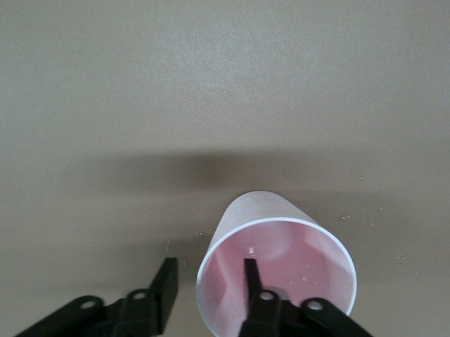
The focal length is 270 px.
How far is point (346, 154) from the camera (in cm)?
20.0
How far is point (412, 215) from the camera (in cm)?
21.1
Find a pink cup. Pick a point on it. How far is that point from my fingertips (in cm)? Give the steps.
Where the fingertips would meet: pixel (210, 274), depth ~ 16.4 cm
Pink cup: pixel (305, 263), depth ~ 18.6 cm
Forward = object depth - fingertip depth = 18.6 - 16.4 = 2.2 cm
Right of the fingertips ~ 6.4 cm
Down from the fingertips ~ 0.1 cm
Distance = sqrt(forward**2 + right**2 + down**2) = sqrt(2.2**2 + 6.4**2 + 0.1**2) = 6.8 cm
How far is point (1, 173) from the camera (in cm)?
20.3
